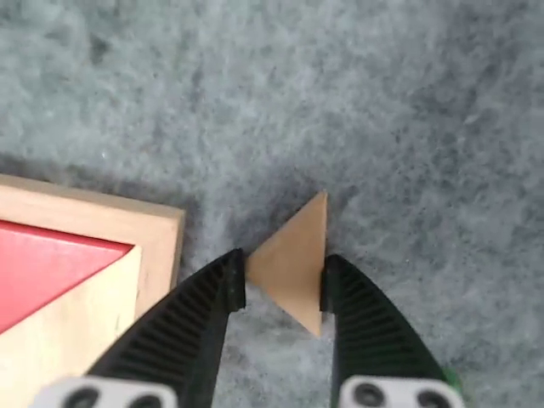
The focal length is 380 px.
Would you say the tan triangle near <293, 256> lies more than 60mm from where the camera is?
Yes.

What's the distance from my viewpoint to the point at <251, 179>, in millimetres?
114

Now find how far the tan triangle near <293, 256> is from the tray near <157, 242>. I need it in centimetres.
3.9

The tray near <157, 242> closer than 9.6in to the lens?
Yes.

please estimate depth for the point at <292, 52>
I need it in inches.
4.1

